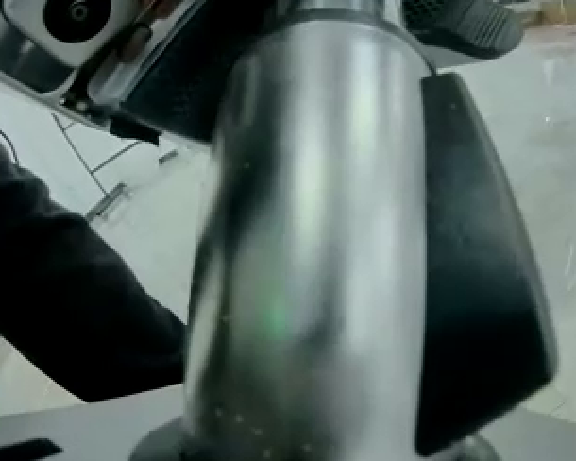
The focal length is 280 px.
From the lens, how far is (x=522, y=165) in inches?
23.75

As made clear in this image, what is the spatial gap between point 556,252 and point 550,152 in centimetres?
41.6

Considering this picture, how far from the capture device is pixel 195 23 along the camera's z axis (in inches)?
3.52

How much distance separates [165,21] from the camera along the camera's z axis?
90 millimetres

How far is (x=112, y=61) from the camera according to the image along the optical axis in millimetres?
94

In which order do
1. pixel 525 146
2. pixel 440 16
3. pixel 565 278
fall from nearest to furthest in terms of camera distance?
1. pixel 440 16
2. pixel 565 278
3. pixel 525 146

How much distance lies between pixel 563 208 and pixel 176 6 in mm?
703

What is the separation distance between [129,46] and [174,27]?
20 mm

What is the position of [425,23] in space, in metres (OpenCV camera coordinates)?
(0.048, -0.075, 0.081)

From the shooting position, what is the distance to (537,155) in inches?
23.71

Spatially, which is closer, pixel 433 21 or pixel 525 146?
pixel 433 21

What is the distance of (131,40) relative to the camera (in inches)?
3.63

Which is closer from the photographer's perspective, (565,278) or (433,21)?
(433,21)

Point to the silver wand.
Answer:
(306,267)

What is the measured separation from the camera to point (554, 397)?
0.239 meters

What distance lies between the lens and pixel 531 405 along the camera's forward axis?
251 mm

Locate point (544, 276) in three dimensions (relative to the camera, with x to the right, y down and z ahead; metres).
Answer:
(0.422, 0.082, 0.364)

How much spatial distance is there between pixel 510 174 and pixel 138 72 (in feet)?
2.639
